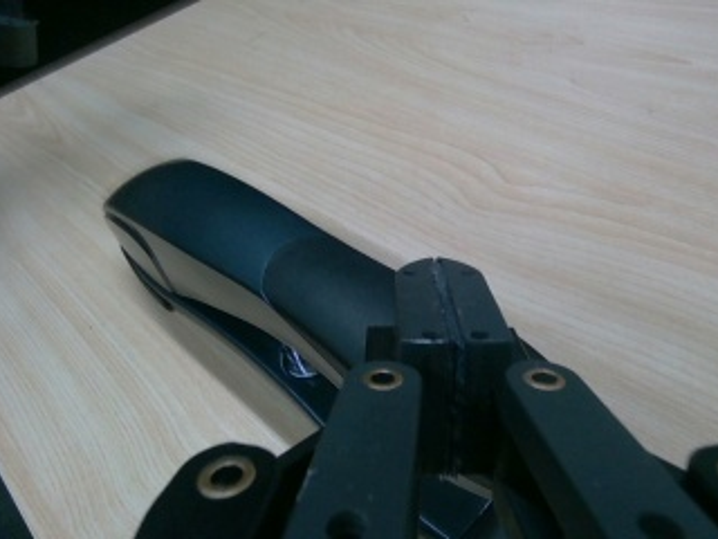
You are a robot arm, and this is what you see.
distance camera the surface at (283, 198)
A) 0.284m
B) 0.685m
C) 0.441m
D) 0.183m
A

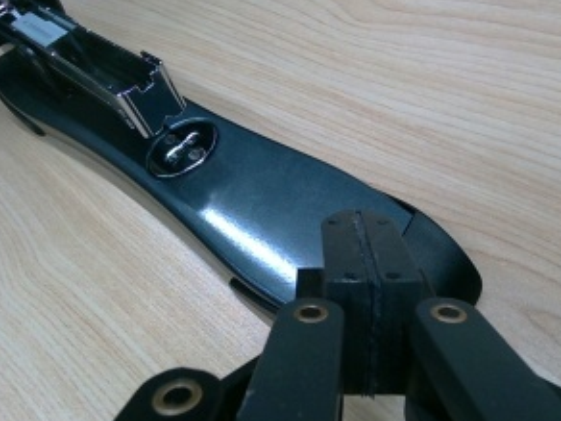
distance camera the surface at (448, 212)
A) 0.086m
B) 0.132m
B

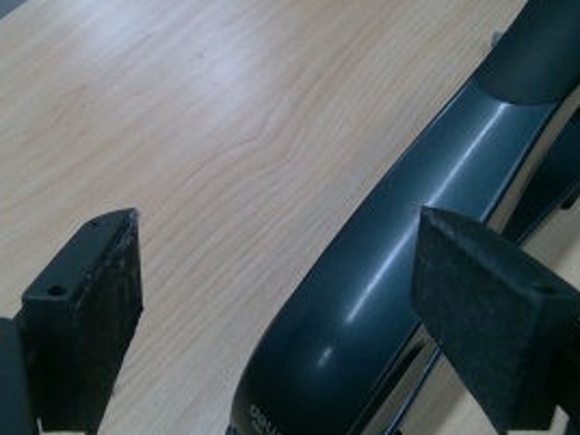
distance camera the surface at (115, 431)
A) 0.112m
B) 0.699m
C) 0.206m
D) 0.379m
C

